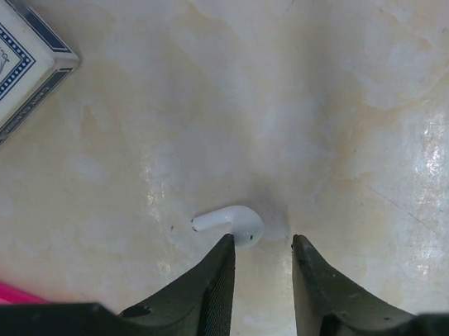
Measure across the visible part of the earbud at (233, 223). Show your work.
Physical size ≈ 2.6 cm
Edges: (207, 213), (263, 234)
Apparent size = √((263 − 207)² + (234 − 213)²) = 60 px
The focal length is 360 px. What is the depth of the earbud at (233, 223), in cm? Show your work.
Depth = focal length × physical size ÷ apparent size = 360 × 2.6 ÷ 60 = 15.6 cm
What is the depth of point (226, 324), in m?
0.117
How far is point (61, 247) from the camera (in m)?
0.168
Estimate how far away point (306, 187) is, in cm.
15.4
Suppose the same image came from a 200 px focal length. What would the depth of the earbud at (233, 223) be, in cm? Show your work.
Depth = focal length × physical size ÷ apparent size = 200 × 2.6 ÷ 60 = 8.7 cm
